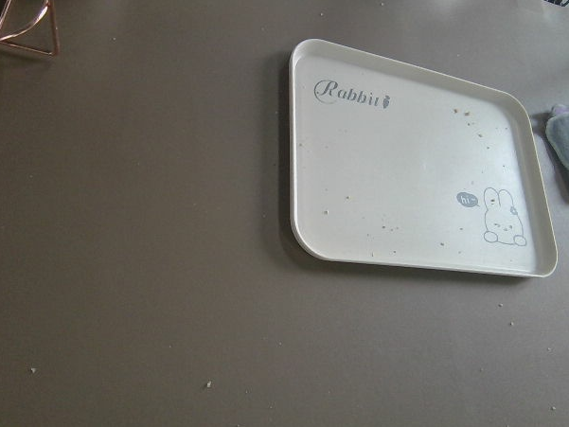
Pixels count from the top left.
the spot at column 374, row 382 depth from viewpoint ... 359 millimetres
the spot at column 320, row 106 depth ... 423 millimetres
the spot at column 163, row 169 compared to the spot at column 495, row 244, nearer ... the spot at column 163, row 169
estimated depth of the spot at column 496, row 417 ... 393 millimetres
distance the spot at column 320, row 106 to the spot at column 163, row 169 ... 166 millimetres
lens-to-spot at column 337, row 369 distance ... 350 millimetres
the spot at column 374, row 382 ↔ the spot at column 496, row 417 distance ... 130 millimetres
